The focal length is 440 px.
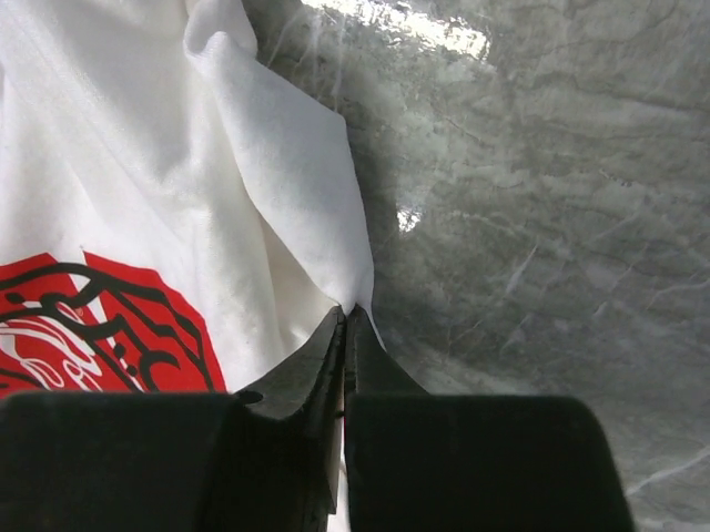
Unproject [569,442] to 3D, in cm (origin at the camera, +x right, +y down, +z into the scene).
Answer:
(1.5, 1.3, 3.1)

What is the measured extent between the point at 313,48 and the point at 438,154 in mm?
48

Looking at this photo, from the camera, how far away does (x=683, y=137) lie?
3.94 inches

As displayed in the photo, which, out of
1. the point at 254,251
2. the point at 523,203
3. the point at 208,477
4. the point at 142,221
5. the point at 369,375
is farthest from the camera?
the point at 142,221

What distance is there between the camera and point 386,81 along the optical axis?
0.399 feet

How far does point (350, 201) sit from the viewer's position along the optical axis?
0.432 ft

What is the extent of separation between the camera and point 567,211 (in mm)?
116

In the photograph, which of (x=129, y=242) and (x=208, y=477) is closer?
(x=208, y=477)

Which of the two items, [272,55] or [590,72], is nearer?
[590,72]

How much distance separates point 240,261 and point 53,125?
0.10 m

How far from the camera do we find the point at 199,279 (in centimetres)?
14.5

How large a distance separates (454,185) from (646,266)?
0.06m

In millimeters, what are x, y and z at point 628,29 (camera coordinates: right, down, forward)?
(59, -52, 96)

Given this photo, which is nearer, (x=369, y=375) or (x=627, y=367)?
(x=369, y=375)

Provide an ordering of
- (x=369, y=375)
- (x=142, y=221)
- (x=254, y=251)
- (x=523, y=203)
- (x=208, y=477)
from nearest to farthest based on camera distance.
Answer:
(x=208, y=477), (x=369, y=375), (x=523, y=203), (x=254, y=251), (x=142, y=221)

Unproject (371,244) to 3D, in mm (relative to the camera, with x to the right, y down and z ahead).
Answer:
(2, -6, 144)

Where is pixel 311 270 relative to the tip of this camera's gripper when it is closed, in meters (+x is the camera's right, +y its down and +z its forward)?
(-0.011, -0.016, -0.014)

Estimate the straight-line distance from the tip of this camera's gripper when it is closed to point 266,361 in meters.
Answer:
0.03

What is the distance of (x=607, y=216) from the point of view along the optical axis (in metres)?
0.11

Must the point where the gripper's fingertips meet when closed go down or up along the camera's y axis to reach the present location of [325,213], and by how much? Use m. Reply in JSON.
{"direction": "up", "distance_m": 0.033}

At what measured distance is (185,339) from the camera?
0.20m

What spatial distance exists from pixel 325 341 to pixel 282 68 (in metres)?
0.08

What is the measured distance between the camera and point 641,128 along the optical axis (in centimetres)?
10.3

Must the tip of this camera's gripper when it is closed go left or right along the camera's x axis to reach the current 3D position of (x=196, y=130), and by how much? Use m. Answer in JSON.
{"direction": "left", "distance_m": 0.046}

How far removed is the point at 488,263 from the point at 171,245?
11.7 cm

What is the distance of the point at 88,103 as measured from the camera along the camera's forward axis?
131mm
